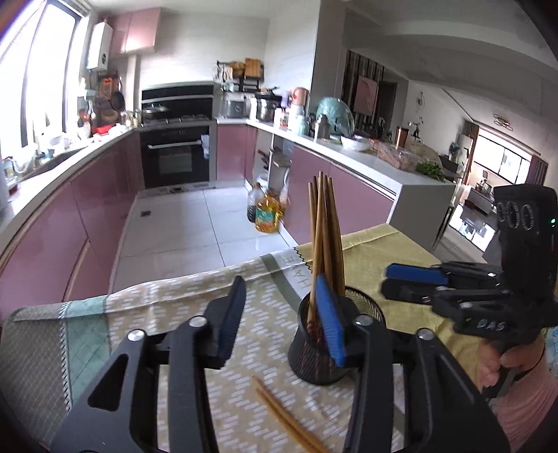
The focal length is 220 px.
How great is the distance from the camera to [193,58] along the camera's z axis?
1.84m

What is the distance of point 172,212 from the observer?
72.96 inches

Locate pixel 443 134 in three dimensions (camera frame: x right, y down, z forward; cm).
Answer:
(432.0, -242.1, 408.9)

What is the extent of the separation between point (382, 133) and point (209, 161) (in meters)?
2.15

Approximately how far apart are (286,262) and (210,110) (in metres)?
2.48

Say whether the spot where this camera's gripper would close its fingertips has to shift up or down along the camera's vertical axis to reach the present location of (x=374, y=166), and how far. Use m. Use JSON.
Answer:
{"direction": "up", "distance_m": 0.280}

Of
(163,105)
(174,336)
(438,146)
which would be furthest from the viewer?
(438,146)

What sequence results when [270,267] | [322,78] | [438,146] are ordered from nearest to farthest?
[270,267]
[322,78]
[438,146]

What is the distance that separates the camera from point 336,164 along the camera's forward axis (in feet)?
3.19

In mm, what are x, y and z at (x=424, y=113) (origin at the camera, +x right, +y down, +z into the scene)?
(3278, -2554, 3575)

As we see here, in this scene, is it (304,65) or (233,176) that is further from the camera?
(233,176)

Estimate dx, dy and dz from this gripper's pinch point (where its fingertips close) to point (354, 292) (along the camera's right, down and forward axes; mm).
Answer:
(81, 39, 86)

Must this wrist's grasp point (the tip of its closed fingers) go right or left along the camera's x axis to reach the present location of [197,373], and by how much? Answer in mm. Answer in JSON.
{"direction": "left", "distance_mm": 25}

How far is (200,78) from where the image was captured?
6.664ft

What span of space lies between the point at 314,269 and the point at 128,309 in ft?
0.86

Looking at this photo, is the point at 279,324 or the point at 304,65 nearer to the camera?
the point at 279,324

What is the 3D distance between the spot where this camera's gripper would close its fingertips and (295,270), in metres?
0.24

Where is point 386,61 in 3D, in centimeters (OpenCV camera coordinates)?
(189.9, -295.0, 264.3)

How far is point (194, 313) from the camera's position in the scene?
268 mm

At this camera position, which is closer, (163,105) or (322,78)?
(322,78)

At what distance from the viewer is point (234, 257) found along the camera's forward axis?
4.836 ft

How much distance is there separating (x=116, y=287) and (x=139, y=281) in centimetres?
17.9

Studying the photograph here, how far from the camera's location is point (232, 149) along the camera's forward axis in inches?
87.64

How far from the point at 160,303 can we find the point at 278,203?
1476mm

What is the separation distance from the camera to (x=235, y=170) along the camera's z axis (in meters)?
2.39

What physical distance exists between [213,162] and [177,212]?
704 mm

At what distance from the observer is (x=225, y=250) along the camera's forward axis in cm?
152.5
